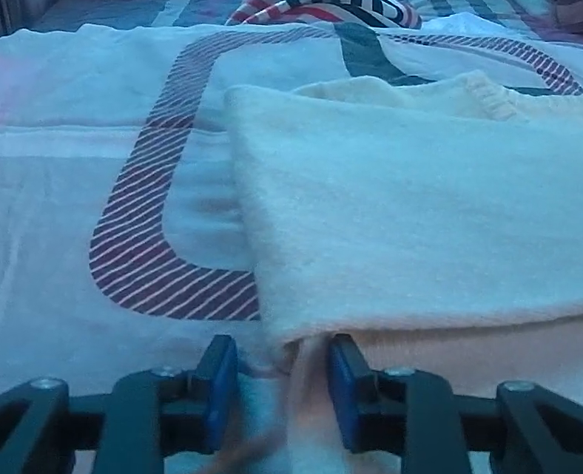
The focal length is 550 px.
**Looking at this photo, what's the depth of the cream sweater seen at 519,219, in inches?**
around 8 in

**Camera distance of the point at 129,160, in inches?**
around 10 in

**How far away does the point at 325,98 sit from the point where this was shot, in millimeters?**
around 270 mm

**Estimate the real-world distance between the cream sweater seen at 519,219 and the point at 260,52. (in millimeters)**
around 208 mm

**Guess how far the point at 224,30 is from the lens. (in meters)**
around 0.37 m

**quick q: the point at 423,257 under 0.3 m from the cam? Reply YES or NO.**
YES

